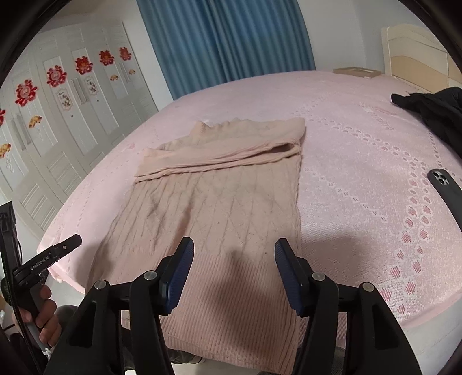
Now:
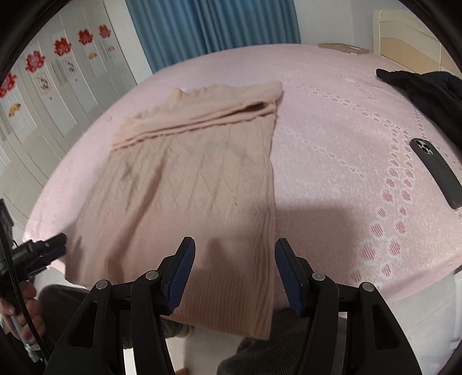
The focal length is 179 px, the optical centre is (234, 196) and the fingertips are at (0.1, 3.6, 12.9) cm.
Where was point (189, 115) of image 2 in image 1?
[214, 154]
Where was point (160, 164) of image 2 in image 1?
[188, 205]
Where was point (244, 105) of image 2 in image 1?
[270, 146]
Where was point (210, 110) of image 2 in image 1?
[236, 150]
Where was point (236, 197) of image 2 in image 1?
[266, 245]
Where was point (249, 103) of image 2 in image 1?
[274, 145]
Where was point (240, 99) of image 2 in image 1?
[264, 137]
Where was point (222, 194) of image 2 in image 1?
[252, 242]
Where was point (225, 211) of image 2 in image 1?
[255, 259]
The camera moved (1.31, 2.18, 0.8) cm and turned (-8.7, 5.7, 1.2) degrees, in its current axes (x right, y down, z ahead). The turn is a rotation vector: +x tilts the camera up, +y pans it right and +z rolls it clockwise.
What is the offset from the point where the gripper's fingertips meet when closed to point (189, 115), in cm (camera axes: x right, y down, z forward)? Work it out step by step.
Match in image 1: (214, 154)
Lens distortion: too large to triangulate
Depth by eye ≈ 29.5 cm
Right of the camera ≈ -8.2 cm
Down from the camera ≈ -14.7 cm
Offset = (right, down, depth) − fingertips = (-8.2, -14.7, 29.5) − (0.1, 3.6, 12.9) = (-8.3, -18.3, 16.6) cm
Between the fingers? no
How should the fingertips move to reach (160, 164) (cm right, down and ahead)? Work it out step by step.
Match in image 1: (188, 205)
Lens distortion: too large to triangulate
Depth by eye ≈ 23.8 cm
Right of the camera ≈ -10.6 cm
Down from the camera ≈ -4.6 cm
Offset = (right, down, depth) − fingertips = (-10.6, -4.6, 23.8) − (0.1, 3.6, 12.9) = (-10.7, -8.2, 10.9) cm
Between the fingers? no
